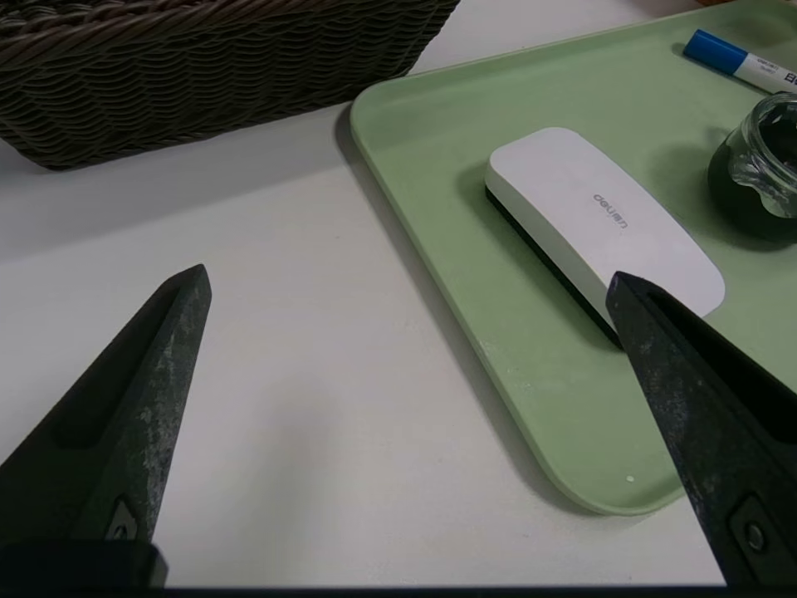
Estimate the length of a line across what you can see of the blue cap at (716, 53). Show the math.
Real span ≈ 3.8 cm
Edge pixels: (689, 40), (741, 65)
Span in the image = √((741 − 689)² + (65 − 40)²) = 58 px
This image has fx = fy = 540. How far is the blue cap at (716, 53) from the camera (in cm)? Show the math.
Distance from the camera = focal length × real span ÷ span in the image = 540 × 3.8 ÷ 58 = 35.4 cm
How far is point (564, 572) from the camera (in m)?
0.213
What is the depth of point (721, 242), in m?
0.299
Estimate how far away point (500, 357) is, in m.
0.255
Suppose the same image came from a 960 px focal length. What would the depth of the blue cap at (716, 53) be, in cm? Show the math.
Distance from the camera = focal length × real span ÷ span in the image = 960 × 3.8 ÷ 58 = 62.9 cm
